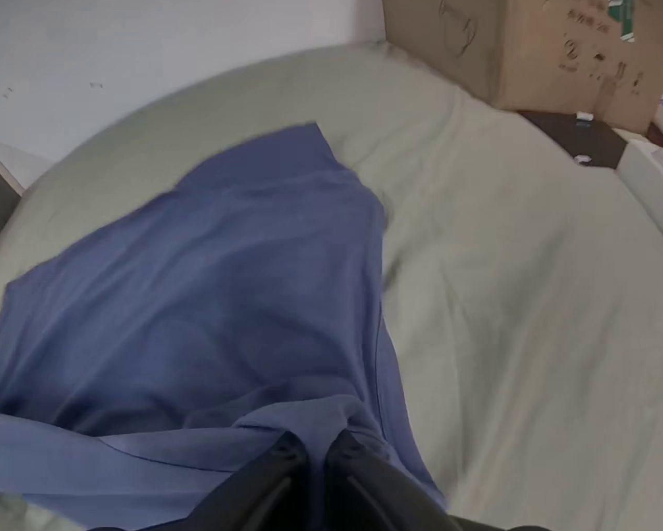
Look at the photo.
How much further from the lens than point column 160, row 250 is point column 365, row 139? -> 3.2 in.
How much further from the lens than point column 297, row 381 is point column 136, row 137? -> 15.0 in.
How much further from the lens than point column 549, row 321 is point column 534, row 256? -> 1.5 in.
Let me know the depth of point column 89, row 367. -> 8.2 in.
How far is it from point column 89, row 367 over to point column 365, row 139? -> 15.9 in.
